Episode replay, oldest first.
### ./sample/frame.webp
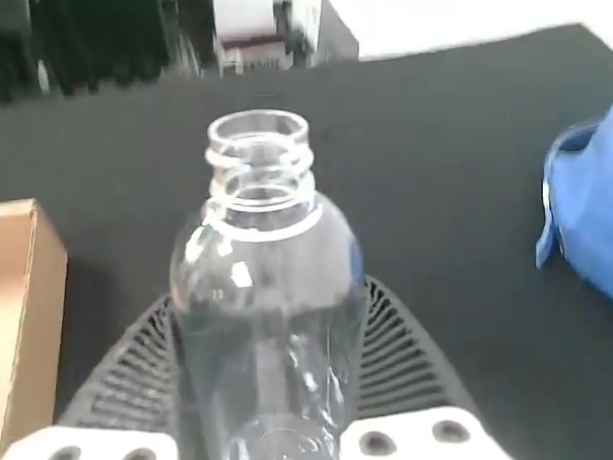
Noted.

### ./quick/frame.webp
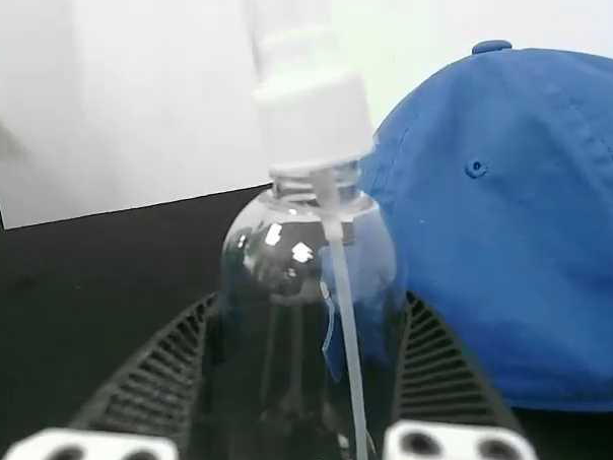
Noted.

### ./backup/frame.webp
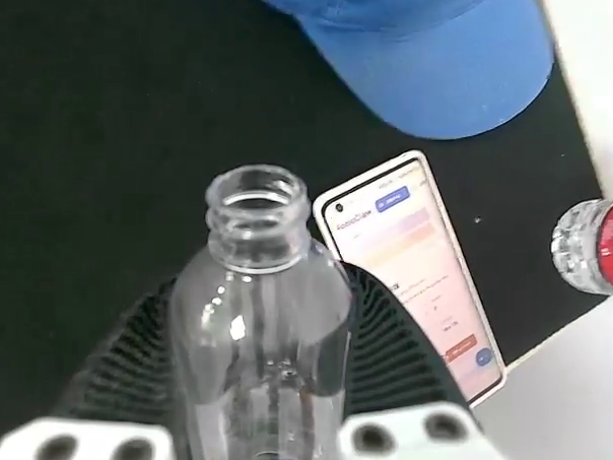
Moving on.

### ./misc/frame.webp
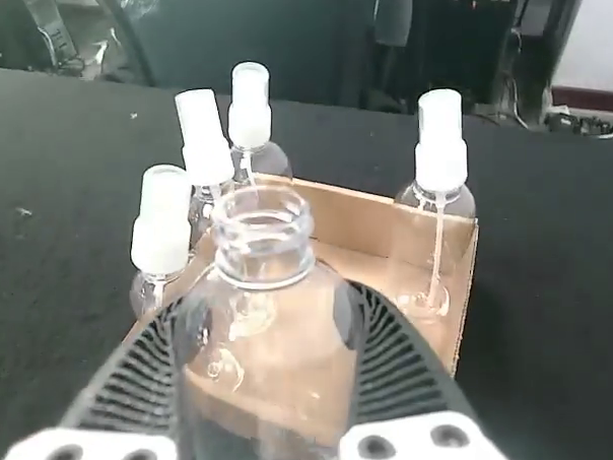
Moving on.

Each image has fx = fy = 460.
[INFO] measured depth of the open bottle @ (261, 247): 9.6 centimeters
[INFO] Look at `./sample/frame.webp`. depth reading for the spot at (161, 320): 10.9 centimeters
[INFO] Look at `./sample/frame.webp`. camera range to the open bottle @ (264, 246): 10.1 centimeters
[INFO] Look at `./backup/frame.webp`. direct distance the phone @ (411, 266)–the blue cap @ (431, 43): 12.8 centimeters
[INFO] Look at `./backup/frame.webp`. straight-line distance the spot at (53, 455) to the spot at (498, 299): 27.0 centimeters
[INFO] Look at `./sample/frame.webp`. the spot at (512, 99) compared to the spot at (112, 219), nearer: The spot at (112, 219)
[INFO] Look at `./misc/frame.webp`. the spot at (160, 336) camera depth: 10.4 centimeters
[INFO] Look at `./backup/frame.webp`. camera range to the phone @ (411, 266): 27.0 centimeters
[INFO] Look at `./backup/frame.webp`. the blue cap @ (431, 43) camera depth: 26.2 centimeters
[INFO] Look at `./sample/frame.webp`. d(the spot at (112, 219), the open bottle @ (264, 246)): 24.0 centimeters
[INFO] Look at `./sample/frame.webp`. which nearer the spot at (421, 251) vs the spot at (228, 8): The spot at (421, 251)
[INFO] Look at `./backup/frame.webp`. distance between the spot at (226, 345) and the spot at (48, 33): 18.6 centimeters
